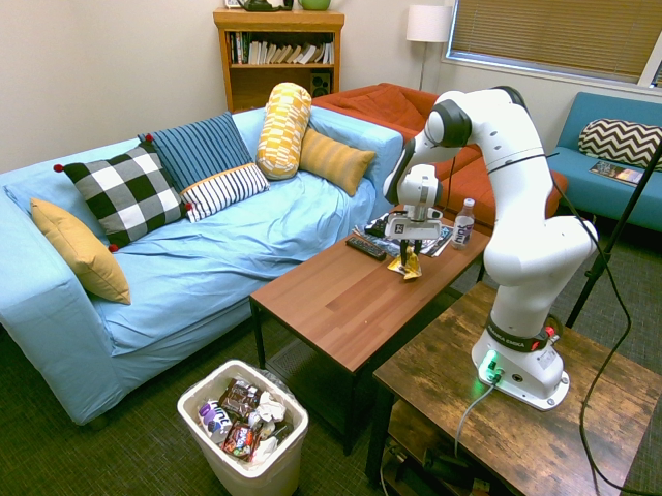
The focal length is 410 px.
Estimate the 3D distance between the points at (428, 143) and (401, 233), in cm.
38.5
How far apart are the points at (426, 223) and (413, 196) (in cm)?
18.8
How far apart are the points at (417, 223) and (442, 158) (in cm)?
34.3
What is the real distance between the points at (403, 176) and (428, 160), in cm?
9.9
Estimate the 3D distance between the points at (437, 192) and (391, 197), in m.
0.14
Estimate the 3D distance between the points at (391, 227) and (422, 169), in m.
0.21
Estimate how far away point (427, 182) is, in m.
1.24
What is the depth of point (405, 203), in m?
1.27
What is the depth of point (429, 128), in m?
1.06
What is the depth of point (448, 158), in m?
1.08
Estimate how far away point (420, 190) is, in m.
1.24
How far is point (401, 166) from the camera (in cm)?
116.3
